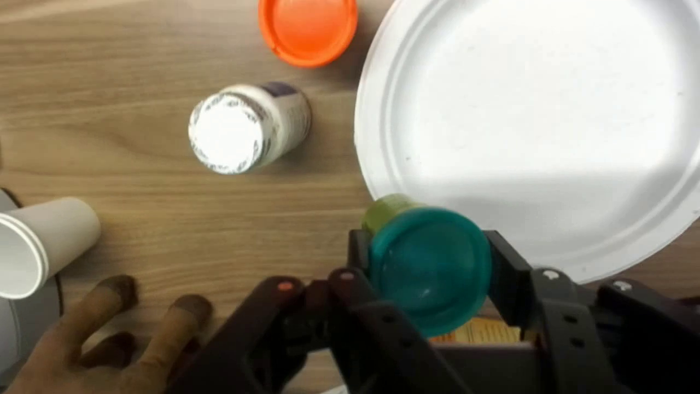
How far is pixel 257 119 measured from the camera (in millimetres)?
194

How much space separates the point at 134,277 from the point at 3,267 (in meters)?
0.087

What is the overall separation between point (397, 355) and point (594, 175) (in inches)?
9.02

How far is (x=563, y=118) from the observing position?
9.77 inches

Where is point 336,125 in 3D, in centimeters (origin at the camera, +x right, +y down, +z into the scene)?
(-1.1, -5.1, 27.3)

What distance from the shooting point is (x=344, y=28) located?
7.95 inches

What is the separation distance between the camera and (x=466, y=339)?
0.273 m

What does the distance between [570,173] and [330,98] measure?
0.163 m

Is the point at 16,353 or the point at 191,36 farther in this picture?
the point at 16,353

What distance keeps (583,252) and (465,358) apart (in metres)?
0.205

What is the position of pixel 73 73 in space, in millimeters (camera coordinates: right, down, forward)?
(-203, -92, 292)

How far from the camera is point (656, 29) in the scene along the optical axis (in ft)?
0.708

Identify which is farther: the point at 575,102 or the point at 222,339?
the point at 575,102

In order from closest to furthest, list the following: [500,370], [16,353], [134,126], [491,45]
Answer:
[500,370] < [491,45] < [134,126] < [16,353]

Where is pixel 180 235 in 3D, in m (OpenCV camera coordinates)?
(-0.137, 0.029, 0.320)

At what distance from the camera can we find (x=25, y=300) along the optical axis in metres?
0.320

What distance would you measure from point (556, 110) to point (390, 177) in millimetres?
110

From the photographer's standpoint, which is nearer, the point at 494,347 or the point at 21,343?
the point at 494,347

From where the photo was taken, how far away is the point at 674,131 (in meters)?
0.229

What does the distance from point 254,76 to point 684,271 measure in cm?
31.5

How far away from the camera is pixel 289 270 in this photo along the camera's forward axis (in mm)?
314

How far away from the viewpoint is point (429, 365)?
0.079 metres

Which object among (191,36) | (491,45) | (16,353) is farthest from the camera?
(16,353)
